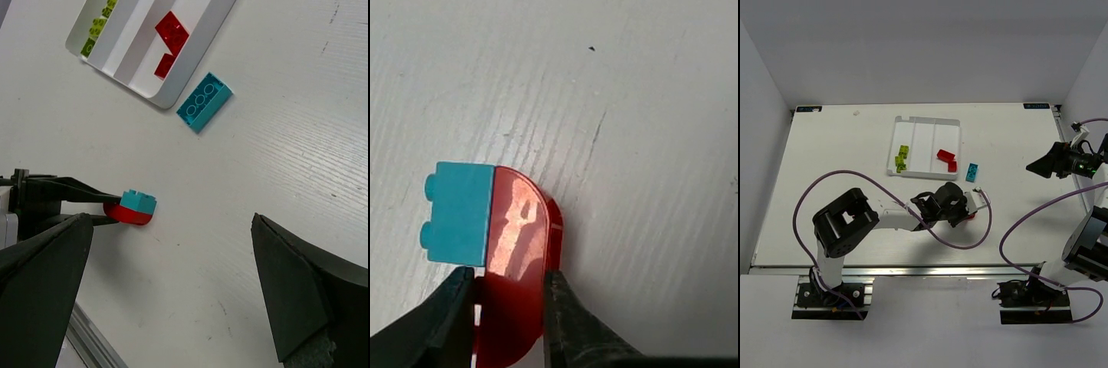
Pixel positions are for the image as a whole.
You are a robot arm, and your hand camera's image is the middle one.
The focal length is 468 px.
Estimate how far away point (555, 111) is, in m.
0.17
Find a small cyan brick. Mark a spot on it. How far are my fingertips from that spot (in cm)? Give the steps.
Where the fingertips would meet: pixel (510, 281), depth: about 14.9 cm
Small cyan brick: pixel (459, 228), depth: about 14.4 cm
Forward = object depth - fingertip depth = 14.4 - 14.9 = -0.5 cm
Right of the fingertips: about -1.6 cm
Down from the fingertips: about -1.7 cm
Distance = sqrt(forward^2 + right^2 + down^2) = sqrt((-0.5)^2 + (-1.6)^2 + (-1.7)^2) = 2.4 cm
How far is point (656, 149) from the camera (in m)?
0.17
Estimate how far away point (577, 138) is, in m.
0.17
